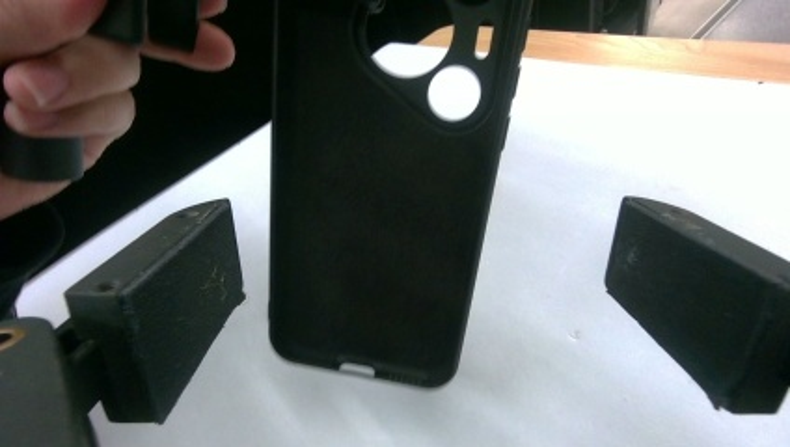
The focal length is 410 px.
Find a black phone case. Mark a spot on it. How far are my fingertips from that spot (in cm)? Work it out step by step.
Where the fingertips would meet: pixel (426, 246), depth ≈ 11.2 cm
Black phone case: pixel (384, 170), depth ≈ 14.3 cm
Ahead = object depth - fingertip depth = 14.3 - 11.2 = 3.1 cm
Right of the fingertips ≈ -1.2 cm
Down from the fingertips ≈ -2.5 cm
Distance = √(ahead² + right² + down²) = √(3.1² + (-1.2)² + (-2.5)²) = 4.2 cm
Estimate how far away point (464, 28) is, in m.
0.127
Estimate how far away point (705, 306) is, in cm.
7.1
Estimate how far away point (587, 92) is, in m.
0.340
